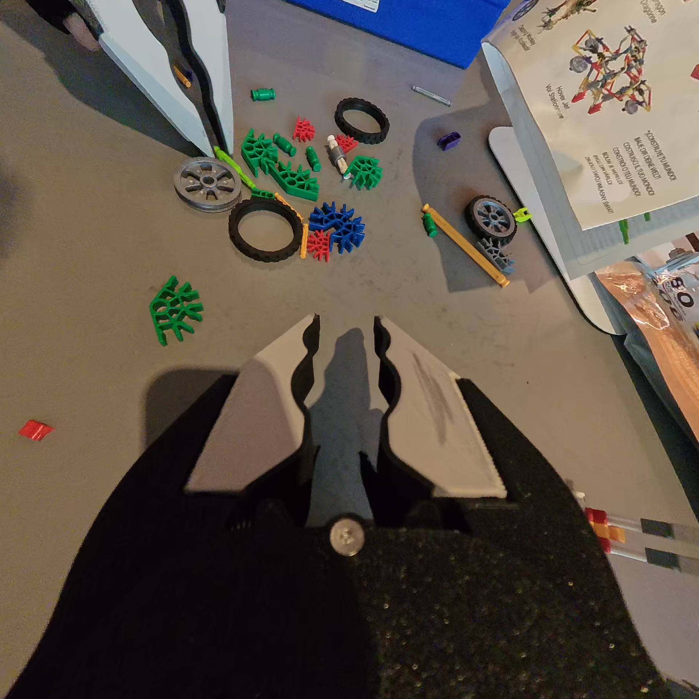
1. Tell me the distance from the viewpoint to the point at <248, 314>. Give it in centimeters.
17
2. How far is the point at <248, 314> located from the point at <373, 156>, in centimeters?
17
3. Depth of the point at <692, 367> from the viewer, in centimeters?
21
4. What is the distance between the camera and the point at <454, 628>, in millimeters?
41
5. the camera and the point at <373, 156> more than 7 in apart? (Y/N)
Y
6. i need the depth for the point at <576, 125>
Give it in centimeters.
14
